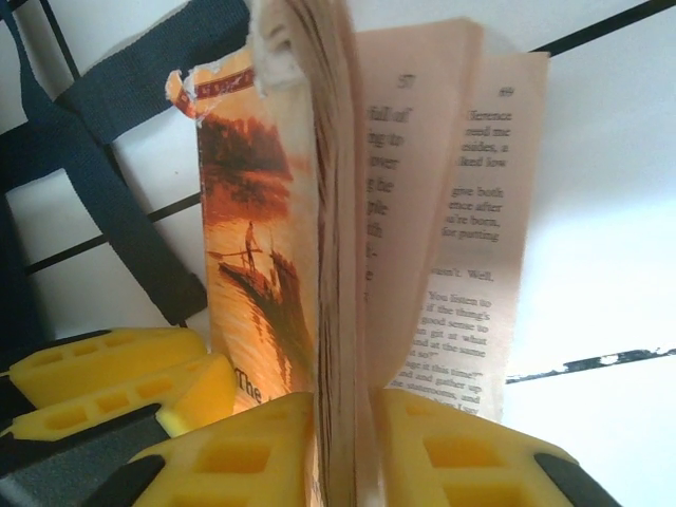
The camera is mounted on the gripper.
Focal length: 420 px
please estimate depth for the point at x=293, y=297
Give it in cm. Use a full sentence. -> The distance from the camera to the point at x=293, y=297 is 11.7 cm.
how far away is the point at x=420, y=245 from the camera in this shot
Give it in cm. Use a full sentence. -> The depth of the point at x=420, y=245 is 13.7 cm.
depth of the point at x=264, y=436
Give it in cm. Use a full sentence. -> The depth of the point at x=264, y=436 is 7.0 cm.
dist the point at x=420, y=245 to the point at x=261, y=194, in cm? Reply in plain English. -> Straight-line distance, the point at x=420, y=245 to the point at x=261, y=194: 5.4 cm.
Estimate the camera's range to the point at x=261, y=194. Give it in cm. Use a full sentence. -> The point at x=261, y=194 has a depth from the camera of 11.9 cm.
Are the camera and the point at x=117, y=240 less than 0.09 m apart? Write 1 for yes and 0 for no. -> 0
